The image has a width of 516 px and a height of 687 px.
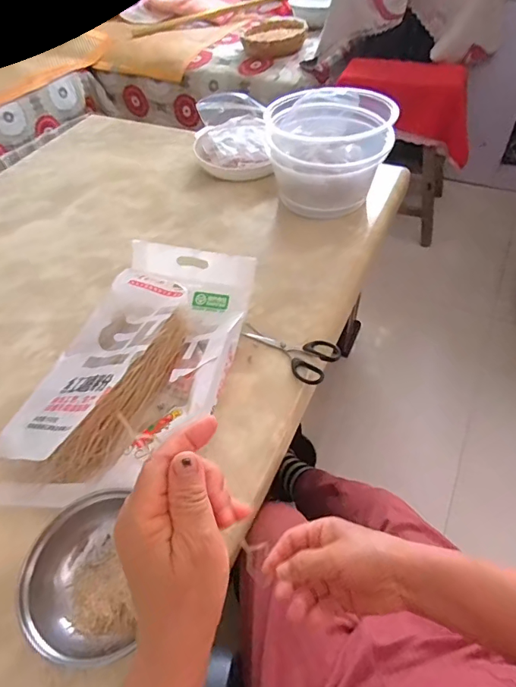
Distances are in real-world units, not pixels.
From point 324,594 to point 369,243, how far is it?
0.604 metres

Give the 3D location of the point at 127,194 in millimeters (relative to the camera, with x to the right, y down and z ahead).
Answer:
(-266, -303, 899)

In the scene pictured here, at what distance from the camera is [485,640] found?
1.071 feet

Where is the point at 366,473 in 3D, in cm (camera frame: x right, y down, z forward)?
(25.2, 30.2, 102.6)

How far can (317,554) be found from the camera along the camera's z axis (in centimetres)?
35.2

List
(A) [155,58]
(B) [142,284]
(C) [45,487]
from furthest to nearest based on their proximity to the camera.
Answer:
(A) [155,58] → (B) [142,284] → (C) [45,487]

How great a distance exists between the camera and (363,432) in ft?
3.376

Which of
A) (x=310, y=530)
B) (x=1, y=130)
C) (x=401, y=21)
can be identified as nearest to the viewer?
(x=310, y=530)

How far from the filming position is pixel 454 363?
1.449 metres

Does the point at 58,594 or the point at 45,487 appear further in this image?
the point at 45,487

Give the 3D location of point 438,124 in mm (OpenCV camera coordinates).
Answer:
(565, -684, 1382)

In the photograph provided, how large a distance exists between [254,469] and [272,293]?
312 mm

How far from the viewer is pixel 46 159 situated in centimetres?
101.8

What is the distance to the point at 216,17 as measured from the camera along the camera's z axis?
1792mm

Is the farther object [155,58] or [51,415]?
[155,58]

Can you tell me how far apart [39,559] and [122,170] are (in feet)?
2.541

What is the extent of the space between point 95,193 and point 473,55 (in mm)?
1182

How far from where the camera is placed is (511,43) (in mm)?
1359

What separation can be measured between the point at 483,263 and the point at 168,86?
132.3 cm

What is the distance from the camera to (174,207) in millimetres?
883

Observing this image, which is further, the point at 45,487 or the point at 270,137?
the point at 270,137

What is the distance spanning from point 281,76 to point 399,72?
39.8cm

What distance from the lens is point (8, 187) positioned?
95.6 centimetres
